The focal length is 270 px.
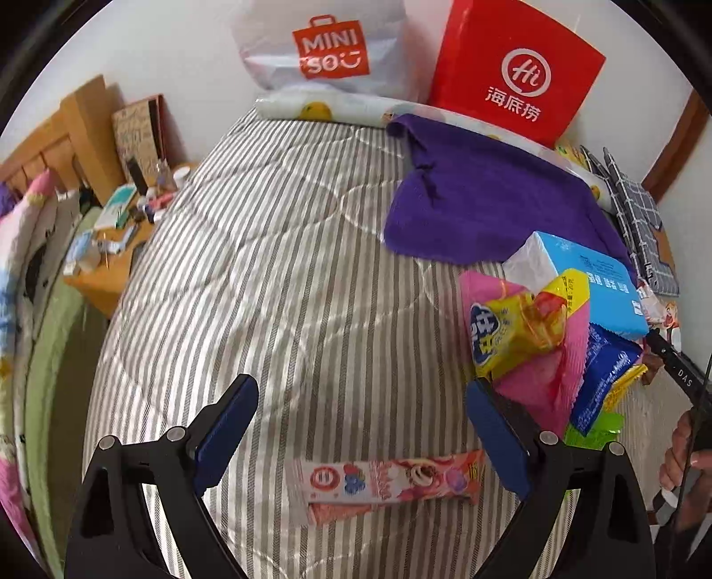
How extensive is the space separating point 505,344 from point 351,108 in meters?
0.330

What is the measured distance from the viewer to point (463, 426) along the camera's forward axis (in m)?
0.156

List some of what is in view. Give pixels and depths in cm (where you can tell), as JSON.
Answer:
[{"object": "cluttered bedside table", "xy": [111, 241]}, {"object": "long pink snack bar", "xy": [387, 486], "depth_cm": 11.0}, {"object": "white plastic bag", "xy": [325, 45]}, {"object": "striped bedspread", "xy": [285, 276], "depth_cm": 19.3}]

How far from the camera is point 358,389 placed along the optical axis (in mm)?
161

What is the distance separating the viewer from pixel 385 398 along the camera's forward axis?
161 millimetres

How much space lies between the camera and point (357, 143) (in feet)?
0.982

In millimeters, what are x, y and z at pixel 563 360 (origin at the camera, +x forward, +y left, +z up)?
(120, -113, -32)

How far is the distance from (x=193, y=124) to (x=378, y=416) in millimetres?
684

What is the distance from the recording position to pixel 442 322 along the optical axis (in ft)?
0.635

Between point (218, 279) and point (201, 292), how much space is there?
0.054ft

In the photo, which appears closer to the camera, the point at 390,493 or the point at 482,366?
the point at 390,493

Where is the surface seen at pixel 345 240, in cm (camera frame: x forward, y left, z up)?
(21.7, 1.3, 5.1)

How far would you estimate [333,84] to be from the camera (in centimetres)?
28.1

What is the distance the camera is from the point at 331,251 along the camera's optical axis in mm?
210

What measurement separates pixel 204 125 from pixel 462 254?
24.30 inches

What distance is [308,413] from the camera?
5.90 inches

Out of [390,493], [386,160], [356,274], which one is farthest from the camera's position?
[386,160]

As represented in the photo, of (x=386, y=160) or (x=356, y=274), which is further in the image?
(x=386, y=160)
